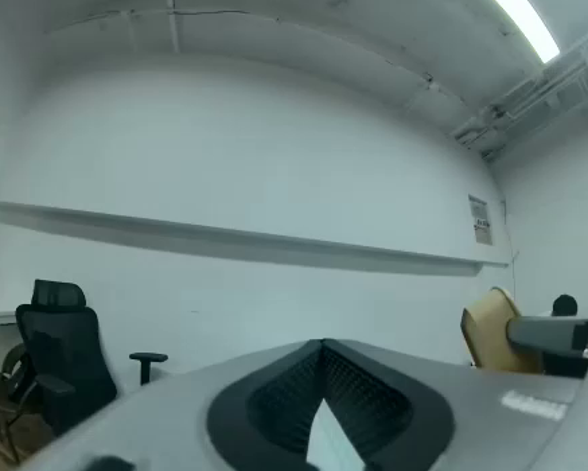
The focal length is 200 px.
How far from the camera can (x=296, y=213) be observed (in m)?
1.313

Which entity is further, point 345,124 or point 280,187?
point 345,124

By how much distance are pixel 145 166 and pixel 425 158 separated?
242.7 centimetres

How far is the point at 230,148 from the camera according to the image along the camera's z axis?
51.84 inches

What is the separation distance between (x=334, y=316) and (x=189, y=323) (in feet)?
3.158

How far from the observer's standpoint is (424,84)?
56.44 inches

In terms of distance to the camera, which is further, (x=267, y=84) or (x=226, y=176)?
(x=267, y=84)

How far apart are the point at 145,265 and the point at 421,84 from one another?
2.724m

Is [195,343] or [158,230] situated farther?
[158,230]

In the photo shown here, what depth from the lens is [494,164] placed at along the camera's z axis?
218.2cm

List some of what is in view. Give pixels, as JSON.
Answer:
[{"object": "container", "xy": [493, 326]}]

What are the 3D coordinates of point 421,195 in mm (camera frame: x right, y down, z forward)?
(1162, -377, 1640)

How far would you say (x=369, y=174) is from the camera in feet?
5.042

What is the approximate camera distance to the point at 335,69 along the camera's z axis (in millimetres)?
1564

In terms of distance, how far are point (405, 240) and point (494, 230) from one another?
5.686 feet

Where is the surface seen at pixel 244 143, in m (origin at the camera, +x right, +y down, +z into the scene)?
(-0.351, -0.641, 1.346)

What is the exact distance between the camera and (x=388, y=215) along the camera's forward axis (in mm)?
1487

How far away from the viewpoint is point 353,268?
1.474 meters
